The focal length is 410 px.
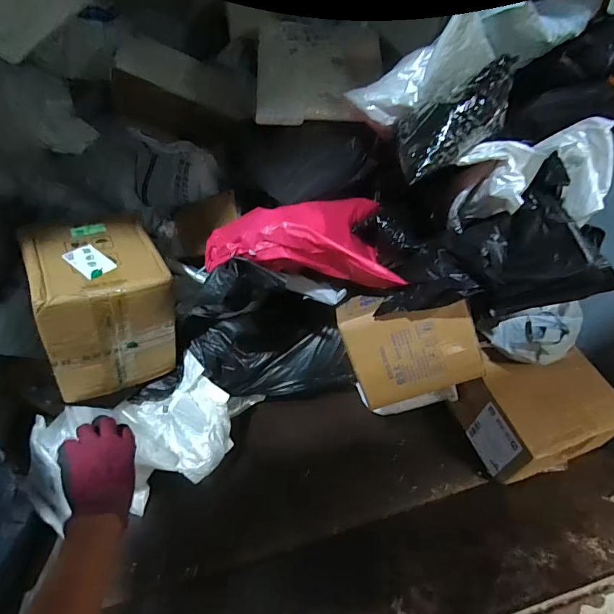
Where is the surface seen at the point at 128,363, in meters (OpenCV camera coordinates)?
(-0.263, 0.084, 0.605)

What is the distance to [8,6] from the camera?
0.45m

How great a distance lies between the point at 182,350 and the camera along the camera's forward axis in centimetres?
67.0

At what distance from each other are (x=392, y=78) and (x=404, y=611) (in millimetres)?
598

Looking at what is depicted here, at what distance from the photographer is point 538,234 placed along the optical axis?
0.46m

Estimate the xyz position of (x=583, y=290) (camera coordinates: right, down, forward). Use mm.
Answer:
(287, -17, 429)

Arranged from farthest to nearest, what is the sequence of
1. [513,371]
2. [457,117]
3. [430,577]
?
[513,371] → [430,577] → [457,117]

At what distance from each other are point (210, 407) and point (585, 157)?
1.966ft

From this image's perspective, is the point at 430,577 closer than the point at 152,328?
Yes

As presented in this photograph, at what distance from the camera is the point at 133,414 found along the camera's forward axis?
635 mm

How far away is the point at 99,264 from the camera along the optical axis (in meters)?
0.53

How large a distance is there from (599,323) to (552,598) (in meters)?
0.39

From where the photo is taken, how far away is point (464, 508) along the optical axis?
23.60 inches

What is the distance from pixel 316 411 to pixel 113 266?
42.7 cm

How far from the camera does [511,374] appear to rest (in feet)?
1.93

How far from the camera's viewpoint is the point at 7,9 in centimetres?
44.8

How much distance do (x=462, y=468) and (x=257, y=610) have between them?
36.6 cm

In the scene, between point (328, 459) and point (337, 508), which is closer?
point (337, 508)

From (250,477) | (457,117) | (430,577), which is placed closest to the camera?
(457,117)

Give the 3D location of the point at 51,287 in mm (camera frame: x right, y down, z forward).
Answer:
(-301, -24, 484)

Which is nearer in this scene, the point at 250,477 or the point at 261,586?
the point at 261,586

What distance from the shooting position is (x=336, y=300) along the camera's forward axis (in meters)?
0.56

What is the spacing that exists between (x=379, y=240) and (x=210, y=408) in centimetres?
37.7
